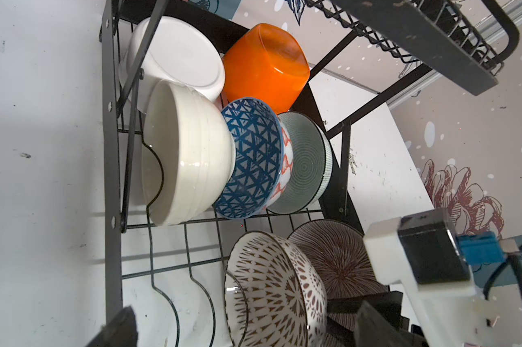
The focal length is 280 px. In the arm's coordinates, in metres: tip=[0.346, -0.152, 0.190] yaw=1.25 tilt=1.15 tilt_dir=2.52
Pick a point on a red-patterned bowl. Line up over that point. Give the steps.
Red-patterned bowl: at (274, 302)
Where the gripper would land: (118, 342)
Gap right in the picture ≈ 0.114 m
Gap up in the picture ≈ 0.027 m
Picture right, in the arm's axes = (cos(yaw), sin(yaw)) = (cos(1.25), sin(1.25)) = (0.315, 0.949)
Picture up, in the arm's axes = (-sin(yaw), cos(yaw)) = (-0.949, 0.315)
Move = gap right · picture right + gap up · picture up = 0.114 · (0.315, 0.949) + 0.027 · (-0.949, 0.315) = (0.010, 0.117) m
New position = tip + move = (0.346, -0.152) + (0.010, 0.117) = (0.356, -0.035) m
Length of the move = √(0.010² + 0.117²) = 0.117 m
Lined up before the move (within 0.02 m)? 0.117 ≥ 0.02, so no
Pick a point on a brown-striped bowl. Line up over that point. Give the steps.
Brown-striped bowl: at (335, 256)
Where the gripper would land: (118, 342)
Gap right in the picture ≈ 0.196 m
Gap up in the picture ≈ 0.076 m
Picture right, in the arm's axes = (cos(yaw), sin(yaw)) = (cos(1.25), sin(1.25)) = (0.315, 0.949)
Picture up, in the arm's axes = (-sin(yaw), cos(yaw)) = (-0.949, 0.315)
Move = gap right · picture right + gap up · picture up = 0.196 · (0.315, 0.949) + 0.076 · (-0.949, 0.315) = (-0.010, 0.210) m
New position = tip + move = (0.346, -0.152) + (-0.010, 0.210) = (0.336, 0.058) m
Length of the move = √((-0.010)² + 0.210²) = 0.210 m
Lined up before the move (within 0.02 m)? 0.210 ≥ 0.02, so no
